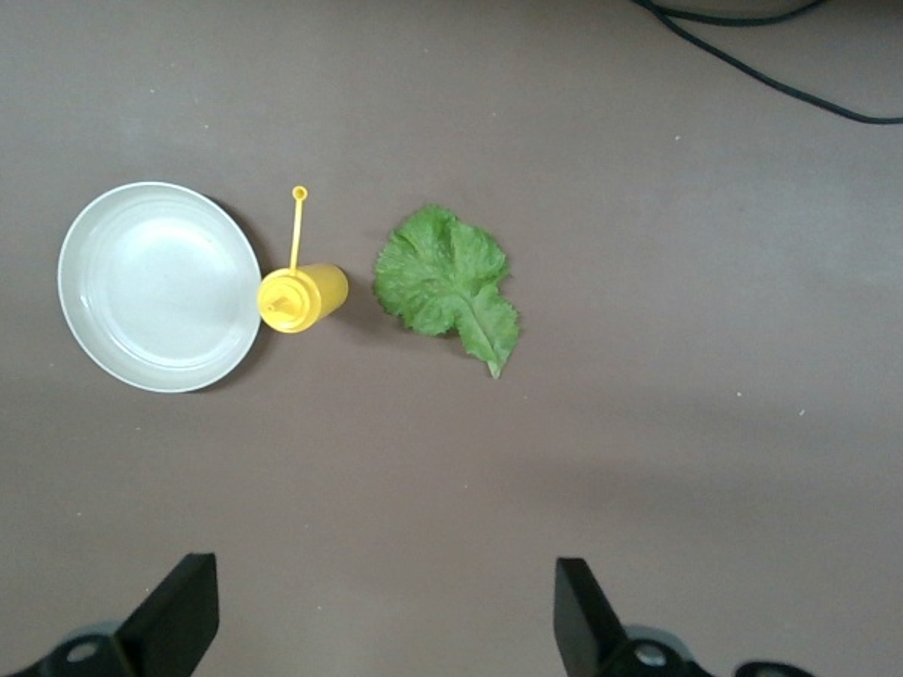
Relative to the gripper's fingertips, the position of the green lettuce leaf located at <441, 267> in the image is higher.
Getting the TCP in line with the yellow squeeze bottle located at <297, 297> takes 8.0 cm left and 7.5 cm up.
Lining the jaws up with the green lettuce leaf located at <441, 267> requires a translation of 2.6 cm right and 10.2 cm up.
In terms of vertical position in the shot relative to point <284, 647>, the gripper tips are further up.
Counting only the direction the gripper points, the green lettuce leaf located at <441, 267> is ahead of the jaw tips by 39.0 cm.
